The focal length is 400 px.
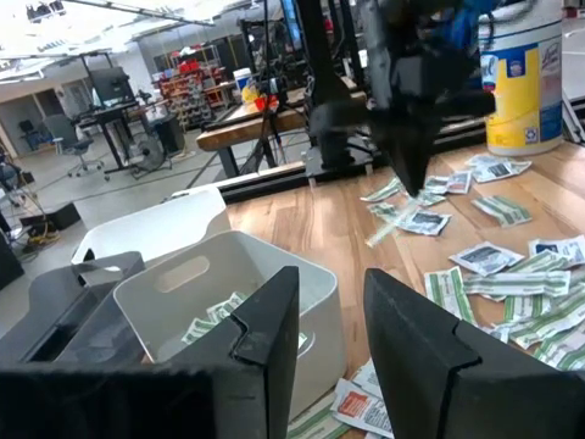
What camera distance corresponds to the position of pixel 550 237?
1.232 ft

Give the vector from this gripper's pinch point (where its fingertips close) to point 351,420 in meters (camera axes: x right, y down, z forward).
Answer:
(0.026, 0.110, 0.145)

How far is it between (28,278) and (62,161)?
2183 millimetres

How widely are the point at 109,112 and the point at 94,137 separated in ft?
2.373

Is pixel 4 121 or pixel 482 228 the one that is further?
pixel 4 121

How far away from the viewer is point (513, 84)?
0.537 meters

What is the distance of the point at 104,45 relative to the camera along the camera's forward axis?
430.1cm

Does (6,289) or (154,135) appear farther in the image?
(154,135)

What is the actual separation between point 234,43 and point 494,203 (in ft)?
14.821

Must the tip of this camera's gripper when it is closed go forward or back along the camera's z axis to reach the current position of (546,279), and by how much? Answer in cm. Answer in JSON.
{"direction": "forward", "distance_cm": 20.9}

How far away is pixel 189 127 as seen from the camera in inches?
181.69

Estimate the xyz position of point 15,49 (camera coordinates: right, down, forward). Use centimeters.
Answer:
(-286.0, -175.5, 411.9)

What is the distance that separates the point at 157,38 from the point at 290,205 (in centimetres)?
447.1

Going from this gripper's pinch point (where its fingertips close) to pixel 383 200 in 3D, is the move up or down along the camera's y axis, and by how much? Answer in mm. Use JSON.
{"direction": "up", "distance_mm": 47}

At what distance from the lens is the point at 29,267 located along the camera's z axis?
2995 millimetres

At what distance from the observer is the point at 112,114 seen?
3.935 meters

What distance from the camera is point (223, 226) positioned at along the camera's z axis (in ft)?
1.599

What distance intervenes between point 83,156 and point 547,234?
5.053 metres

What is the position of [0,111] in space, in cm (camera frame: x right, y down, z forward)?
(-311.9, -115.3, 426.4)

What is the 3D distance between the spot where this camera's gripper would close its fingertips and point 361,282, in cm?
29.4

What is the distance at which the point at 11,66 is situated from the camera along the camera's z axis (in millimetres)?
4163

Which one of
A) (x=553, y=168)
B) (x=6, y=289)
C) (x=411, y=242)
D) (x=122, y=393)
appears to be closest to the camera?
(x=122, y=393)

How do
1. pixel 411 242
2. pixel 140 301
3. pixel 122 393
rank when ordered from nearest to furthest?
pixel 122 393 → pixel 140 301 → pixel 411 242

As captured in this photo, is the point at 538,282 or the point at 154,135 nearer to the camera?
the point at 538,282

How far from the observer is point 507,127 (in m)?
0.565

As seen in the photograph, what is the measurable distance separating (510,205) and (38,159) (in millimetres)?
5159

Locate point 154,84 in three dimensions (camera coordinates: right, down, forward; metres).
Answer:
(-1.565, -1.525, 4.508)
